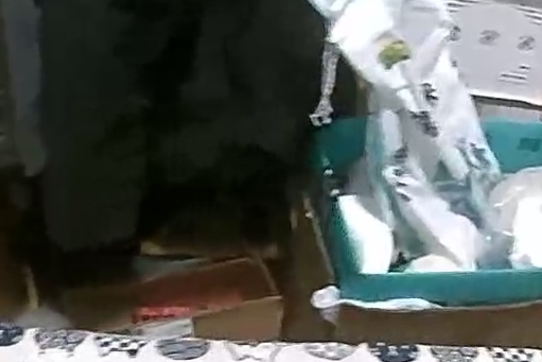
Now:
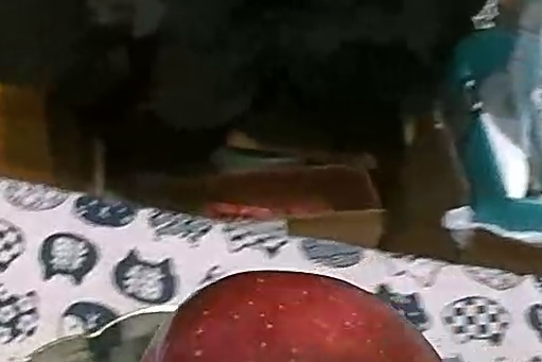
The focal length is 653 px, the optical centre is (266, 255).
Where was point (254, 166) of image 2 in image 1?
[165, 270]
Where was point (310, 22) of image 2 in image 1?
[180, 140]
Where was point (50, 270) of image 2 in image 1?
out of view
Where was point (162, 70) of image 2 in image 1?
[51, 203]
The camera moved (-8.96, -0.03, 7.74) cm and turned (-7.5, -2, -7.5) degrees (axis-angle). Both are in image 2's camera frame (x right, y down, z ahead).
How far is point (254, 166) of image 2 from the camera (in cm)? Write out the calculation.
Same point in image 1: (165, 270)
Lens distortion: small
With the camera's turn undone = (165, 270) rotated by (7.5, 2, 7.5) degrees = (192, 173)
Parallax in x = 192 - 254 = -62 px
Pixels from centre = 192 - 266 = -74 px
Depth = (focal length * move right - pixels from centre * move ahead) / parallax = (653 * (-8.96) - (-74) * 7.74) / (-62) = (-5850.88 - (-572.76)) / (-62) = -5278.12 / (-62) = 85.1 cm
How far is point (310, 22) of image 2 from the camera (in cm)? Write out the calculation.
Same point in image 1: (180, 140)
Lens distortion: too large to triangulate
Depth ~ 61.2 cm
